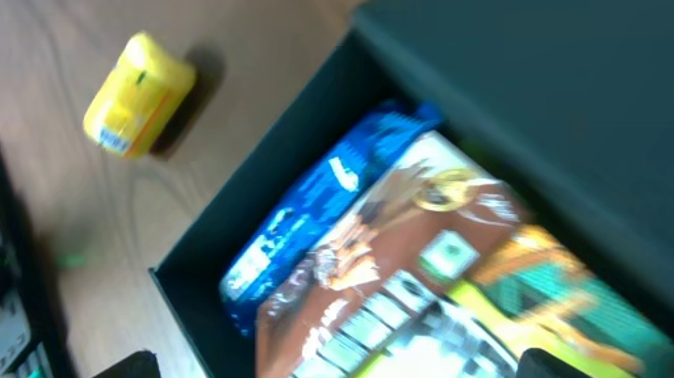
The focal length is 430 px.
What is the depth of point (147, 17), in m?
0.42
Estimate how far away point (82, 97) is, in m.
0.46
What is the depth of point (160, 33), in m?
0.40
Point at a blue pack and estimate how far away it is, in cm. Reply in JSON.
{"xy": [319, 197], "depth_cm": 24.3}
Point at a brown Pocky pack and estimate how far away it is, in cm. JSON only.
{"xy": [436, 215], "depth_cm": 18.0}
